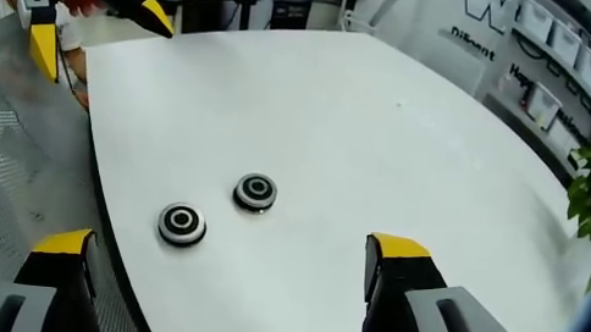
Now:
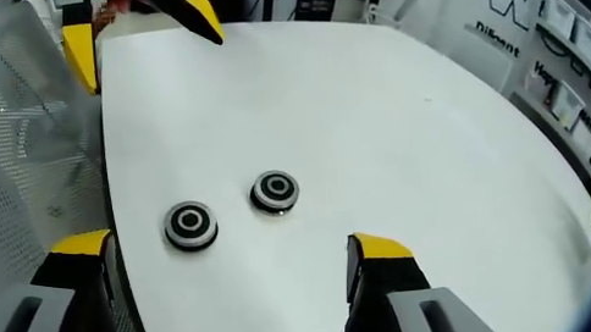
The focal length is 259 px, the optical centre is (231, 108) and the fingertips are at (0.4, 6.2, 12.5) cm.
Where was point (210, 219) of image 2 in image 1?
[199, 217]
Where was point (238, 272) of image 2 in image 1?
[226, 268]
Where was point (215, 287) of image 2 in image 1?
[206, 282]
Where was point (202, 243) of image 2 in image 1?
[192, 240]
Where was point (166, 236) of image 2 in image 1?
[160, 233]
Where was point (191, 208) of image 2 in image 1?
[181, 208]
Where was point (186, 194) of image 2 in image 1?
[175, 196]
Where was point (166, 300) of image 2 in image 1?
[164, 292]
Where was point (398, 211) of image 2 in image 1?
[373, 210]
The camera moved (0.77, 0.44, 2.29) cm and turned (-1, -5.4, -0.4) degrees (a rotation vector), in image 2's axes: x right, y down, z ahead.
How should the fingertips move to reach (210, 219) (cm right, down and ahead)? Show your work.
In image 1: (199, 217)
Lens distortion: too large to triangulate
Estimated depth: about 19.1 cm
Right of the camera: about -1.6 cm
Down from the camera: about 8.8 cm
From the fingertips = (right, down, depth) - fingertips = (-1.6, 8.8, 19.1) - (0.4, 6.2, 12.5) = (-2.0, 2.6, 6.6) cm
Between the fingers? no
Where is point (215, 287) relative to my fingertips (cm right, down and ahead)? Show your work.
In image 1: (206, 282)
Lens distortion: too large to triangulate
Estimated depth: about 15.9 cm
Right of the camera: about -1.2 cm
Down from the camera: about 13.4 cm
From the fingertips = (right, down, depth) - fingertips = (-1.2, 13.4, 15.9) - (0.4, 6.2, 12.5) = (-1.6, 7.2, 3.4) cm
Between the fingers? no
